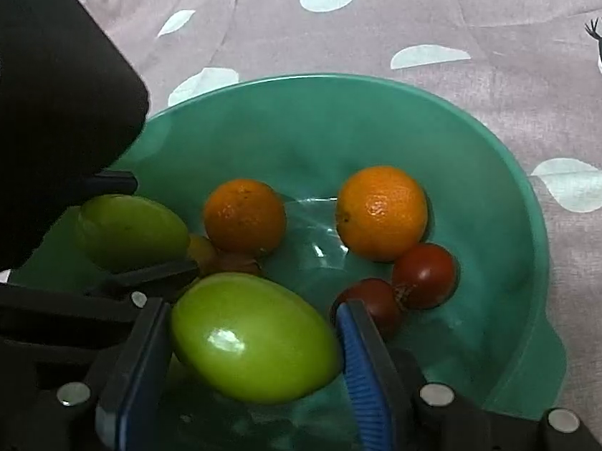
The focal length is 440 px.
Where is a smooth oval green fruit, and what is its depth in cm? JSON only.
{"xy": [246, 334], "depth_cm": 10.0}
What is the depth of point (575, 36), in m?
0.31
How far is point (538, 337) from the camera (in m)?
0.09
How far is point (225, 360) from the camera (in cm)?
9.9
